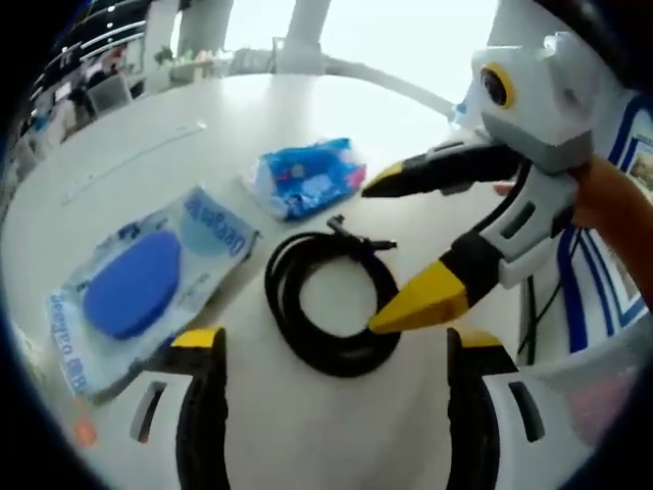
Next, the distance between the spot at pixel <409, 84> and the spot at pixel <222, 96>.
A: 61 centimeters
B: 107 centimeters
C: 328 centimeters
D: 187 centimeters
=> D
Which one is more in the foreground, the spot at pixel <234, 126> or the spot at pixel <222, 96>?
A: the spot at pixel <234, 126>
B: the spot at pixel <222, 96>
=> A
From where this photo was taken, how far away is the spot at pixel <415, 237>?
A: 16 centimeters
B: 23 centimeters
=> B
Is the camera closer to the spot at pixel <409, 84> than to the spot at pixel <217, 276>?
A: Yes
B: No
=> B
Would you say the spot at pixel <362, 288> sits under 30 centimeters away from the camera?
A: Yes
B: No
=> A
